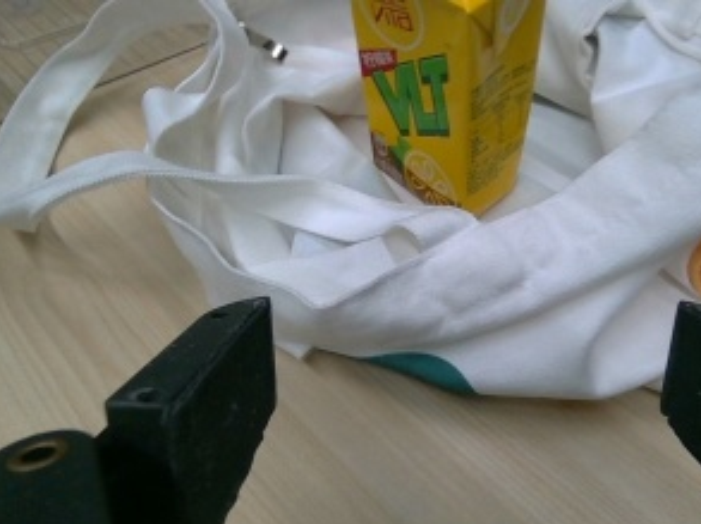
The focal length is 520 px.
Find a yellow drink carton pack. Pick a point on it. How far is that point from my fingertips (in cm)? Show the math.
Where the fingertips would meet: at (458, 327), depth ≈ 11.2 cm
Yellow drink carton pack: at (448, 51), depth ≈ 17.8 cm
Forward = object depth − fingertip depth = 17.8 − 11.2 = 6.6 cm
Right of the fingertips ≈ 0.2 cm
Down from the fingertips ≈ -9.0 cm
Straight-line distance = √(forward² + right² + down²) = √(6.6² + 0.2² + (-9.0)²) = 11.2 cm
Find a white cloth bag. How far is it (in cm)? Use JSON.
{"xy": [515, 305], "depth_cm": 17.4}
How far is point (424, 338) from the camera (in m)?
0.175
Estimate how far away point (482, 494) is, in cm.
17.3
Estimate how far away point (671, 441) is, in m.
0.184
